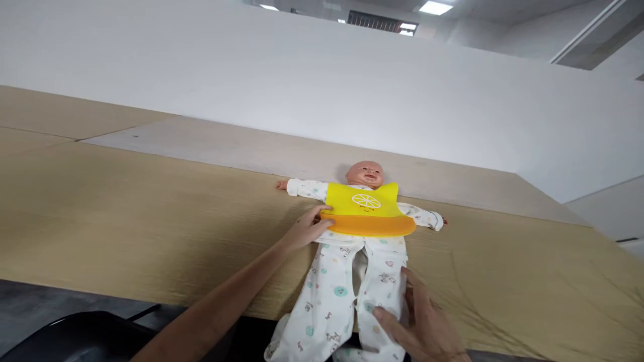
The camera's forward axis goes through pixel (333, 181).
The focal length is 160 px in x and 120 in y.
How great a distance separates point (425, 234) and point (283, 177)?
47.1 cm

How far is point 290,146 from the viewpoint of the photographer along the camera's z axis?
0.682m

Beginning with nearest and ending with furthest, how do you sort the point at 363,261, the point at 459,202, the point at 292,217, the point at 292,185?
the point at 363,261 → the point at 292,217 → the point at 292,185 → the point at 459,202

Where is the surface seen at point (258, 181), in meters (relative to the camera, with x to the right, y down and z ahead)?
(-0.232, -0.002, 0.482)

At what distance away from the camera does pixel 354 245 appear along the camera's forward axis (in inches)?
11.66

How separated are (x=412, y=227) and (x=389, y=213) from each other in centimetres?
5.9

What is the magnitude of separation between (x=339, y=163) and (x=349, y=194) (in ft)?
0.927

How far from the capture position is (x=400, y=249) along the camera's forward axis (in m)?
0.307

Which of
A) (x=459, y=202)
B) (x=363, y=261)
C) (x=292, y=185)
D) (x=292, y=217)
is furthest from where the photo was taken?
(x=459, y=202)

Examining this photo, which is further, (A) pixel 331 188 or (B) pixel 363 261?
(A) pixel 331 188

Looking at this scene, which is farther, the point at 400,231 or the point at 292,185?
the point at 292,185

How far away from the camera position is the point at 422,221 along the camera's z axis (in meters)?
0.429

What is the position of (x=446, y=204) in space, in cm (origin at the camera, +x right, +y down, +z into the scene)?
(37.1, 10.1, 51.8)

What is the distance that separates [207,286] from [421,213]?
0.506 metres

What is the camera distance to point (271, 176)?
50.8 centimetres

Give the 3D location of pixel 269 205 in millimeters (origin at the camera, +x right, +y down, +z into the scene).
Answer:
(-175, 84, 422)

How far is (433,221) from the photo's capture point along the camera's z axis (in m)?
0.430

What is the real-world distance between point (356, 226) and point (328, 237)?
0.216 feet

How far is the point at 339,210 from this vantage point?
366 millimetres

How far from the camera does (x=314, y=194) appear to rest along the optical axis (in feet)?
1.443

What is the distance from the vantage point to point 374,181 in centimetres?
44.2

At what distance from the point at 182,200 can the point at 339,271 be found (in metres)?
0.431

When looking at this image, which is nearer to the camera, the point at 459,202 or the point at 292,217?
the point at 292,217
